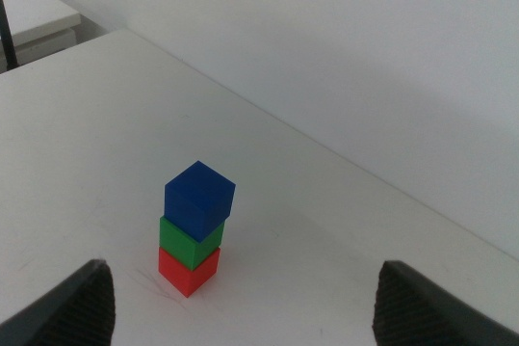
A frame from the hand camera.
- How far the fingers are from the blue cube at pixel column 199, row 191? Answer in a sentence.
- The blue cube at pixel column 199, row 191 is located 11.7 inches from the end effector's fingertips.
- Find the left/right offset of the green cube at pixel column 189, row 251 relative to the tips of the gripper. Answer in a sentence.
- Measured left/right from the fingertips, the green cube at pixel column 189, row 251 sits 1.7 inches left.
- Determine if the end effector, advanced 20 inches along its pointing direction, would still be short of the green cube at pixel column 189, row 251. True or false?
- false
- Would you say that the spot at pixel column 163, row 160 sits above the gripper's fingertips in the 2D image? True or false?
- True.
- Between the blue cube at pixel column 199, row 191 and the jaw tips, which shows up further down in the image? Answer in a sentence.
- The jaw tips are further down in the image.
